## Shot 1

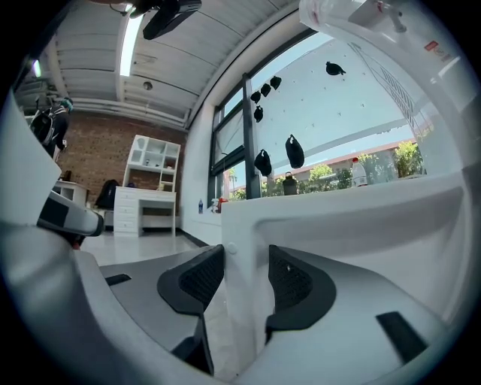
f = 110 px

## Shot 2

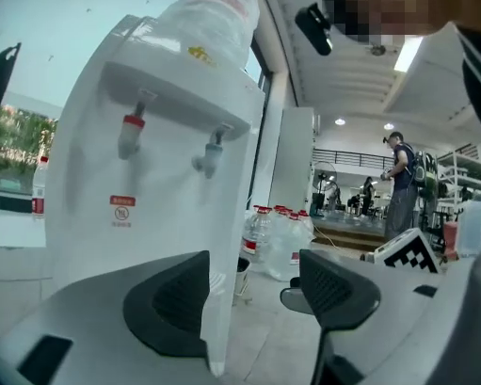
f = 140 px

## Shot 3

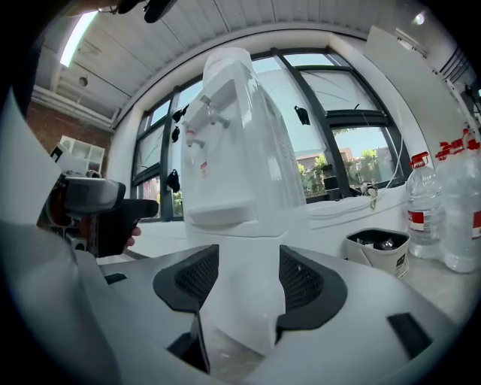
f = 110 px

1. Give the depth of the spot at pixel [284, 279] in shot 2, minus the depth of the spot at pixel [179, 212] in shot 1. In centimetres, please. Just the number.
-133.9
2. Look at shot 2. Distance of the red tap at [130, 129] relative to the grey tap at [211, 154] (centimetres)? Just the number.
10.3
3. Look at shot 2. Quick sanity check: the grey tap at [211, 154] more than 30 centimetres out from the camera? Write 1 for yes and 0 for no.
0
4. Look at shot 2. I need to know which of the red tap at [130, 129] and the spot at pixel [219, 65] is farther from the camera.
spot at pixel [219, 65]
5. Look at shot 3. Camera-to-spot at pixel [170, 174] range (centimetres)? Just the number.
114.6
